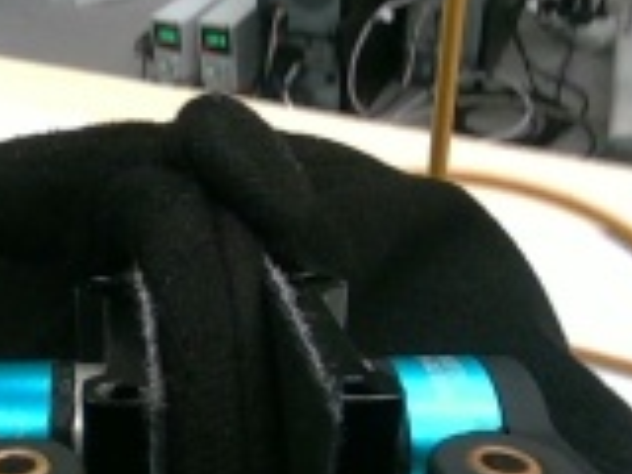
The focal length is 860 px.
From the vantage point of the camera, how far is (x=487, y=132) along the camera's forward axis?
1.602 m

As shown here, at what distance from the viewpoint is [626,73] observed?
5.369 ft

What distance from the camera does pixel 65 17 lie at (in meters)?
2.110

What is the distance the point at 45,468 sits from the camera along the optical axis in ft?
0.214

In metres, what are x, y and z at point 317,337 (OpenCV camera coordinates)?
(0.000, 0.010, 0.088)

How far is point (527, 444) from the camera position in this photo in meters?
0.076

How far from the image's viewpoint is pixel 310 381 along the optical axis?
0.084 m

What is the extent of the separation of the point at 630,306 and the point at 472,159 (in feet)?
0.338

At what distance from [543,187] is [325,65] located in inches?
49.16

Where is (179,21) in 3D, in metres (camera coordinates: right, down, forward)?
(-0.271, -0.423, 1.697)

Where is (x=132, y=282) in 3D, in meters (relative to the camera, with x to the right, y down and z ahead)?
(-0.021, 0.005, 0.097)

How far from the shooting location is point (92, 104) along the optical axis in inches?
16.19

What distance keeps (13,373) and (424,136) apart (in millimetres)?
320

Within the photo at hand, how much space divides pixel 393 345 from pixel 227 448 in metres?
0.035

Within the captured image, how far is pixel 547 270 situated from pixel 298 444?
0.760 ft

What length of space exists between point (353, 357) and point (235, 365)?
0.013m

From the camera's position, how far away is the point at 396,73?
1.655 metres

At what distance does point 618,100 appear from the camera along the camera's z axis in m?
1.573
